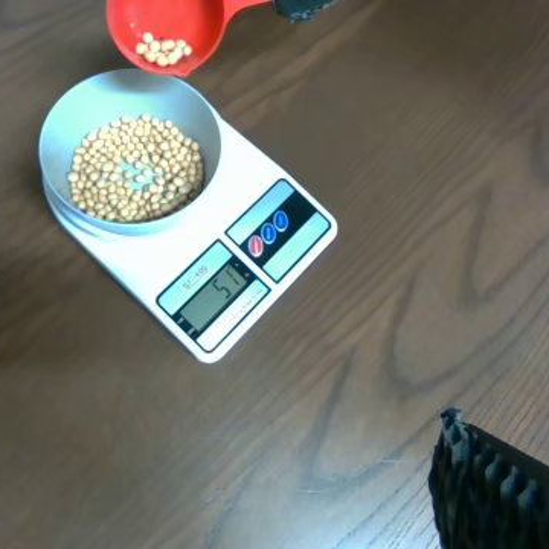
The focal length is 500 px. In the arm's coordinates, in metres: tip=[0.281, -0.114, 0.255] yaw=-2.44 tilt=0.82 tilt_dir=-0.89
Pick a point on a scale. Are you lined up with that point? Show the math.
Scale: pixel (209, 261)
Where the gripper would land if lowered vertically: (190, 458)
Offset right in the image ≈ 0.011 m
Offset up in the image ≈ 0.136 m
Image right, in the arm's axes = (cos(yaw), sin(yaw)) = (cos(-2.44), sin(-2.44)) = (-0.764, -0.645)
Image up, in the arm's axes = (-sin(yaw), cos(yaw)) = (0.645, -0.764)
Move = offset right × image right + offset up × image up = 0.011 × (-0.764, -0.645) + 0.136 × (0.645, -0.764) = (0.079, -0.111) m
Target = tip + move = (0.281, -0.114) + (0.079, -0.111) = (0.360, -0.225) m
Length of the move = √(0.079² + (-0.111)²) = 0.136 m
Lined up (within 0.02 m)? 0.136 ≥ 0.02, so no
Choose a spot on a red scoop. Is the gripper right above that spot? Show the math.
Red scoop: pixel (203, 29)
Where the gripper would land if lowered vertically: (190, 458)
Offset right in the image ≈ 0.002 m
Offset up in the image ≈ 0.221 m
Image right, in the arm's axes = (cos(yaw), sin(yaw)) = (cos(-2.44), sin(-2.44)) = (-0.764, -0.645)
Image up, in the arm's axes = (-sin(yaw), cos(yaw)) = (0.645, -0.764)
Move = offset right × image right + offset up × image up = 0.002 × (-0.764, -0.645) + 0.221 × (0.645, -0.764) = (0.141, -0.170) m
Target = tip + move = (0.281, -0.114) + (0.141, -0.170) = (0.422, -0.284) m
Length of the move = √(0.141² + (-0.170)²) = 0.221 m
Lined up (within 0.02 m)? 0.221 ≥ 0.02, so no
